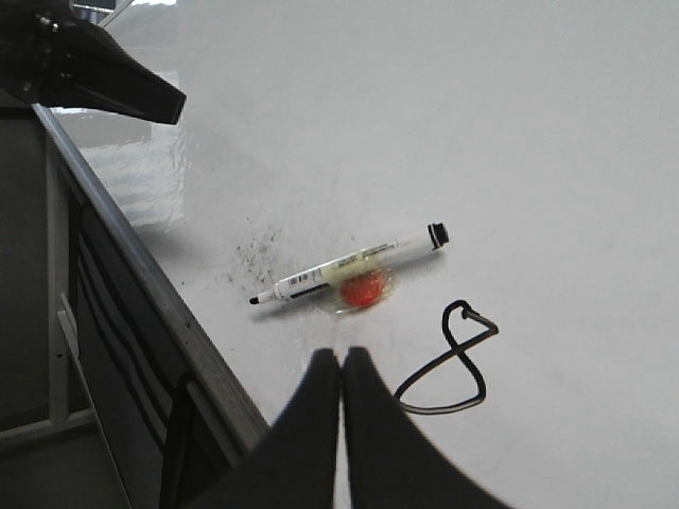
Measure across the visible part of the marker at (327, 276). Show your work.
True span ≈ 13.6 cm
Endpoints: (252, 304), (447, 232)
Apparent span = √((447 − 252)² + (304 − 232)²) = 208 px
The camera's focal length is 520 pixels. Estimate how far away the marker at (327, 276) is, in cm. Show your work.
Distance from the camera = focal length × true span / apparent span = 520 × 13.6 / 208 = 34.0 cm
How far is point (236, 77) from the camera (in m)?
0.547
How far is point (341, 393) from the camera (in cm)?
9.0
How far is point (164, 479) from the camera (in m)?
0.556
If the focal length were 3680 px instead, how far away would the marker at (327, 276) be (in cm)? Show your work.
Distance from the camera = focal length × true span / apparent span = 3680 × 13.6 / 208 = 240.6 cm
